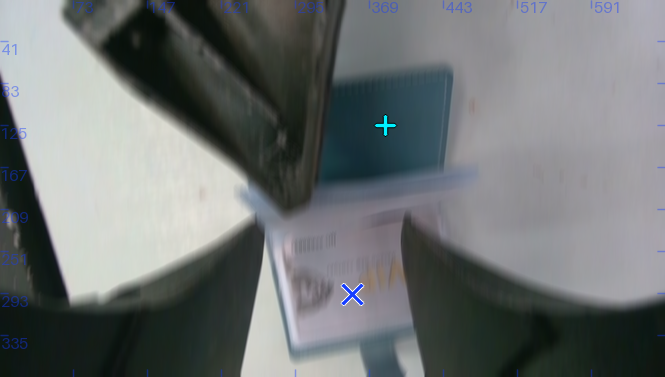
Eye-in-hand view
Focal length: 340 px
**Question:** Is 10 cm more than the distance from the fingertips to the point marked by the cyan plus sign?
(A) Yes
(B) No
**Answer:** (A) Yes

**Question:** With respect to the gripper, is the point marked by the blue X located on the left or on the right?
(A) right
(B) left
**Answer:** (A) right

